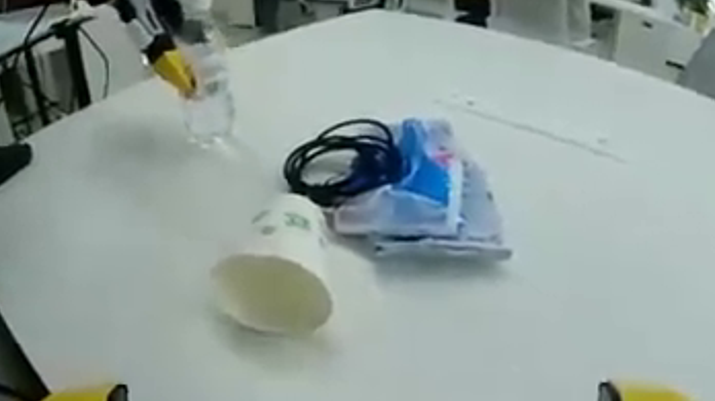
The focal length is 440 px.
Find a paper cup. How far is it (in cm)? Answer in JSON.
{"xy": [274, 288], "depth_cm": 25.6}
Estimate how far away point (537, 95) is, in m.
0.66
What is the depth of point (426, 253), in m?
0.34
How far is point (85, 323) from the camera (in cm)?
26.2
